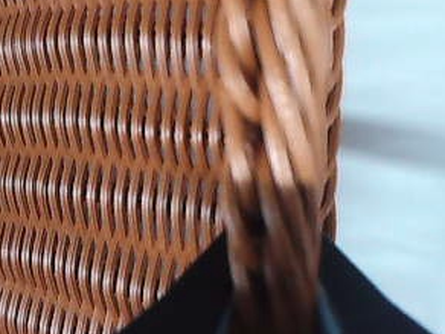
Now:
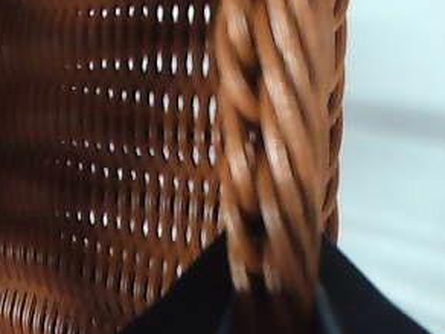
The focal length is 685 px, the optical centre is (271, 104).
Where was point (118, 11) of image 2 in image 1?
moved
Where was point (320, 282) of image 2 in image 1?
on the gripper
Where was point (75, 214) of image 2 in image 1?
moved
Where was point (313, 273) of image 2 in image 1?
on the gripper
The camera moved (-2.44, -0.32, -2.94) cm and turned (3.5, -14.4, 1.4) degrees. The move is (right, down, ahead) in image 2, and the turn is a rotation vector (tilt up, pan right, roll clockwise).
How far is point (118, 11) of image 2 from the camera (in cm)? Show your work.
Same point in image 1: it moved, so can't triangulate
Depth by eye ~ 20.2 cm
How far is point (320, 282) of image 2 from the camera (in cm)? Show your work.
Same point in image 1: it moves with the camera, so can't triangulate
Depth by eye ~ 10.4 cm
